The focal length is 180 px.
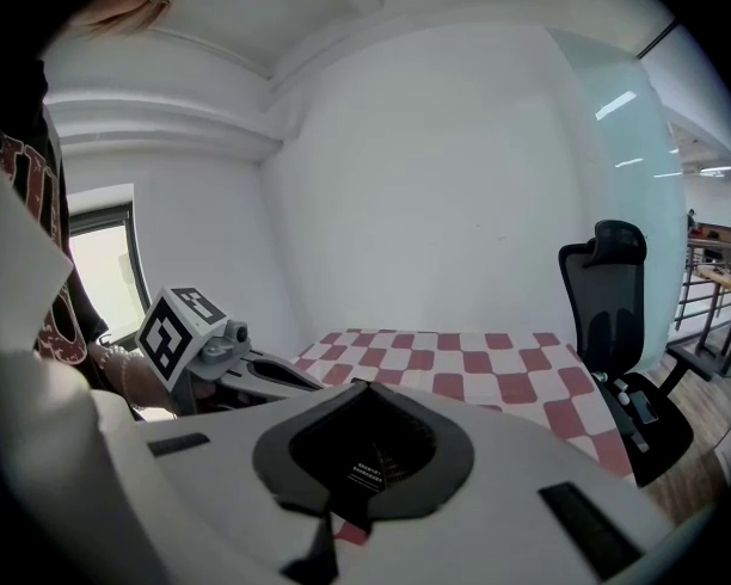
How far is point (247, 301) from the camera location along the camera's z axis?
1.311m

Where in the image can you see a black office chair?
[612, 297]

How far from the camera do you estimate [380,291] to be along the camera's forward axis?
121.2 cm

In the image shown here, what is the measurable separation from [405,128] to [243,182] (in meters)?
1.318

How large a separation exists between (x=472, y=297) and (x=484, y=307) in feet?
0.315

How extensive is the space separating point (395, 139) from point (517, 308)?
1.208 meters

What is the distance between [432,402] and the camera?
0.250 feet

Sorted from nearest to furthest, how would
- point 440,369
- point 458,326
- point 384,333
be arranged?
1. point 440,369
2. point 384,333
3. point 458,326

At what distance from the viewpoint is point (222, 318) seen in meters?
0.167

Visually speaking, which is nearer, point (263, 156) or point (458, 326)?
point (458, 326)

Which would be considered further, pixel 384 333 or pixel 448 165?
pixel 448 165

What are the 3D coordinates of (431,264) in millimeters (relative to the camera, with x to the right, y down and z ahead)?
(386, -164, 1009)

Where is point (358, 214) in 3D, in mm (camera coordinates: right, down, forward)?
(-43, -497, 1091)

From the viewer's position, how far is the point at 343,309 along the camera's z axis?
4.591 feet

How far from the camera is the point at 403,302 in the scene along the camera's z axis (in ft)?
3.827

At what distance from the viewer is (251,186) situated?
50.19 inches

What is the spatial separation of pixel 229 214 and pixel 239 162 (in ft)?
1.577

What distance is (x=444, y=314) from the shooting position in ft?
3.509
